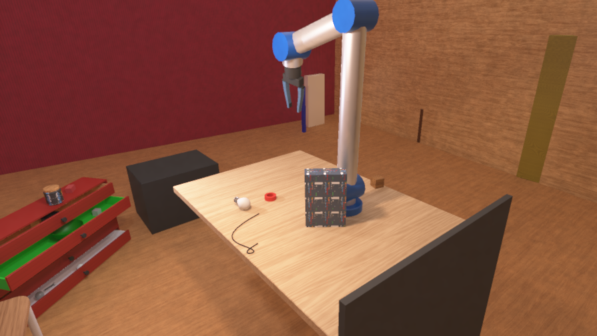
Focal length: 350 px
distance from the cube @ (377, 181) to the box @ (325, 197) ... 41 centimeters
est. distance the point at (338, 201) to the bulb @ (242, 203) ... 40 centimeters
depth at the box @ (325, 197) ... 126 centimeters
